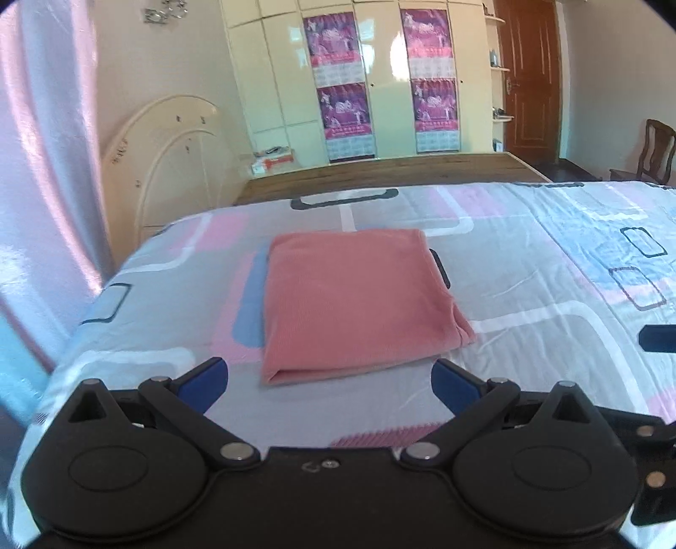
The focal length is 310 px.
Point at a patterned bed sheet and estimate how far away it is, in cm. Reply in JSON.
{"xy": [527, 275], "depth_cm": 45.0}
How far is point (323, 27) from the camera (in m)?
1.823
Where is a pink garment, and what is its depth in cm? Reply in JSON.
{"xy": [350, 304], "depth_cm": 40.6}
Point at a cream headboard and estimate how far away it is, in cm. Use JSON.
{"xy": [168, 168], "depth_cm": 114.7}
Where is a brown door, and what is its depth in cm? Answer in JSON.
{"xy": [527, 76], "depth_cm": 229.2}
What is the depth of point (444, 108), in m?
2.229
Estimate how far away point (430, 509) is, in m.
0.043
